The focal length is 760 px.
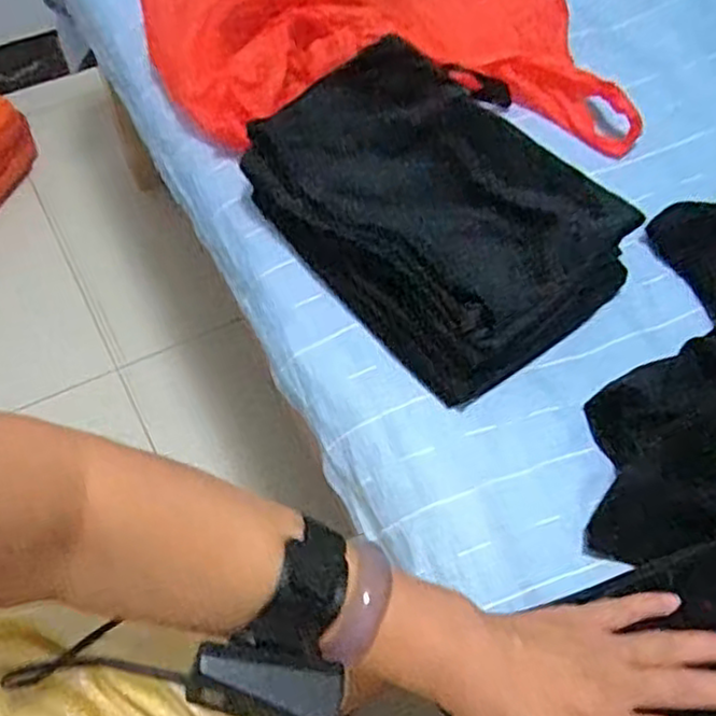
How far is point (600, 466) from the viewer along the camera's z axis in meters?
0.551

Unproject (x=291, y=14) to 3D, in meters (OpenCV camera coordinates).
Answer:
(-0.057, -0.288, 0.691)

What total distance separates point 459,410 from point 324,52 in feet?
1.129

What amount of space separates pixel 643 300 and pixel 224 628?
1.459 ft

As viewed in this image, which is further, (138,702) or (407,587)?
(138,702)

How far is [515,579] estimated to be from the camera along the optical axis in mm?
515

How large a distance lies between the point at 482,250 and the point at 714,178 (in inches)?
10.56

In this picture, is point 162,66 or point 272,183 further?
point 162,66

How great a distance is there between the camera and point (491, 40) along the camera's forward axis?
2.346 ft

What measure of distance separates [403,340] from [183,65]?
0.324 metres

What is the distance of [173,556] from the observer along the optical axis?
33.6 cm

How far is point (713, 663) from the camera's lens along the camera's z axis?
39.9 cm

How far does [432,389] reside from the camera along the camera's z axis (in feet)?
1.913

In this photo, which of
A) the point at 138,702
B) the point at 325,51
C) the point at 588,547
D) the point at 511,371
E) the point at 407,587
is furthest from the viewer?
the point at 325,51

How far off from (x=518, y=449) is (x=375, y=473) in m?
0.108

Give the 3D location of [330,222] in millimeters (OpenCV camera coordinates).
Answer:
(-22, -105, 627)

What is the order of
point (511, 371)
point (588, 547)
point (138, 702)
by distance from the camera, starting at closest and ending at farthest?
point (138, 702) → point (588, 547) → point (511, 371)

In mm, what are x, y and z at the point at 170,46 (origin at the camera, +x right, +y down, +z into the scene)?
(-164, -268, 705)

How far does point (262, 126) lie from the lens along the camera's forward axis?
640 mm

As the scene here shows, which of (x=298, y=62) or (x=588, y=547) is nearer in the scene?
(x=588, y=547)

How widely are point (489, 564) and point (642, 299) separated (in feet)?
0.857

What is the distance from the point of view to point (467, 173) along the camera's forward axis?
626 mm

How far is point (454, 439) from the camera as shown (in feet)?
1.863
